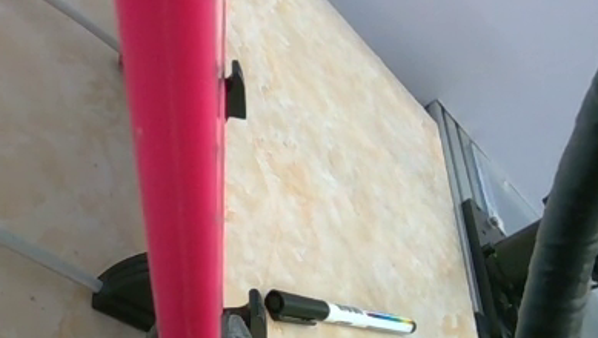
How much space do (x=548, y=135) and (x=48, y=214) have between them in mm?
788

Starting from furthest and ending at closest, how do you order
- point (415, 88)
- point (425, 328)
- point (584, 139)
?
point (415, 88), point (425, 328), point (584, 139)

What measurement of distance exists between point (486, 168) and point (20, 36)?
2.293ft

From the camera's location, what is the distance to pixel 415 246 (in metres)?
0.54

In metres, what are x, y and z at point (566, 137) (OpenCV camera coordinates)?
(0.333, -0.036, 0.908)

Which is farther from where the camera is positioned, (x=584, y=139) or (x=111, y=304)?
(x=111, y=304)

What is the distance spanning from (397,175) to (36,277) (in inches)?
16.93

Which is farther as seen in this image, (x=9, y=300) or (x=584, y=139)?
(x=9, y=300)

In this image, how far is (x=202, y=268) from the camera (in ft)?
0.22

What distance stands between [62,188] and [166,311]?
19.4 cm

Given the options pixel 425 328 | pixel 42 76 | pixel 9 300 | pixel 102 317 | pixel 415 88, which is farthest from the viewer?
pixel 415 88

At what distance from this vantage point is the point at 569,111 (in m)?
0.89

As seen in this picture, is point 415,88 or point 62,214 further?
point 415,88

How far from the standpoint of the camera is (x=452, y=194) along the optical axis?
2.334 ft

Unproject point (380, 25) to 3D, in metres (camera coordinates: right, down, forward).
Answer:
(0.092, -0.168, 0.838)

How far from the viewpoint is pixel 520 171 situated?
93.8 centimetres

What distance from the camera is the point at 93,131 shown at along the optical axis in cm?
28.4

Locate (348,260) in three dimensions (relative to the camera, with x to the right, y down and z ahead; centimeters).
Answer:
(3.0, 5.8, 42.4)

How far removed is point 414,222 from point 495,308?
9.9cm

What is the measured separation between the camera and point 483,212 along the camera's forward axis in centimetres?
72.3

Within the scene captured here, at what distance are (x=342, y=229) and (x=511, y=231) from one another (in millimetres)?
425

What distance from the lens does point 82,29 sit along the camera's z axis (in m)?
0.33

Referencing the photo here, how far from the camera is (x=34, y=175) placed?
0.24 m
